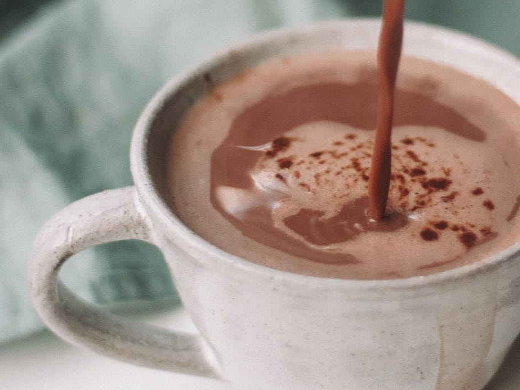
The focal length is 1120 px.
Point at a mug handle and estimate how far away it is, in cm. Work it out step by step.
Pixel: (91, 318)
Endpoints: (55, 214), (169, 370)
Apparent size = sqrt((169 - 55)^2 + (370 - 214)^2) = 193 px
Physical size ≈ 3.9 cm
Distance = focal length * physical size / apparent size = 1120 * 3.9 / 193 = 22.6 cm
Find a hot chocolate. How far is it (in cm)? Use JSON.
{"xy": [321, 155], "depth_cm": 24.1}
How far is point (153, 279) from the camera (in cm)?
27.7
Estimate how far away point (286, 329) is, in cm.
20.5
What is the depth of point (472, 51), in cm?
26.1
